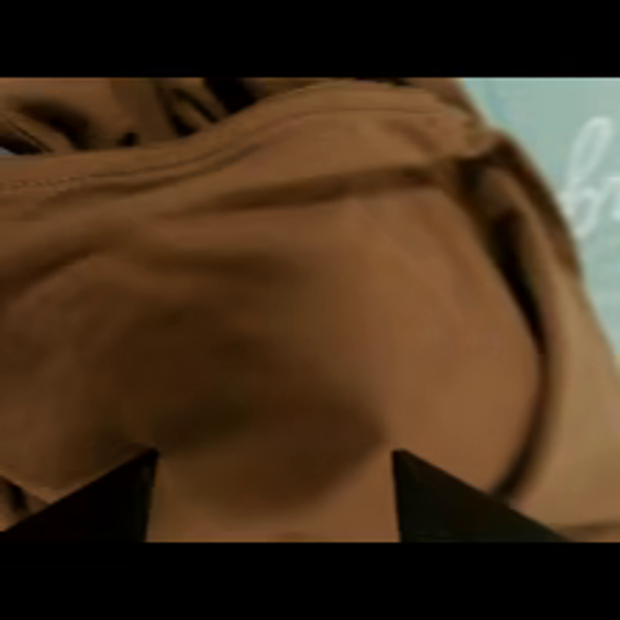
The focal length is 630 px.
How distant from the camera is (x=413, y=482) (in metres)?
0.17

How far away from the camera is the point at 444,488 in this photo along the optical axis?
16.2cm

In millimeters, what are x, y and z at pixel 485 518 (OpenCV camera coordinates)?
(49, 39, 143)

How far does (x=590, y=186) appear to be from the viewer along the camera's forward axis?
0.26 meters

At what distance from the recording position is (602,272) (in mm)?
265

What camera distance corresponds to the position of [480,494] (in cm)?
15.8

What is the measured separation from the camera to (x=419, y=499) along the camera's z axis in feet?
0.56

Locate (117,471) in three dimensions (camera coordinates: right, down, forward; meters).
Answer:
(-0.041, 0.035, 0.172)

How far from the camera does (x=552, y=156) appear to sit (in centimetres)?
25.1

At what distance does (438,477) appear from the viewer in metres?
0.17

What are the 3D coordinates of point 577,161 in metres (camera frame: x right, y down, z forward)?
(0.122, -0.072, 0.252)

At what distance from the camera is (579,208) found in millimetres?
257
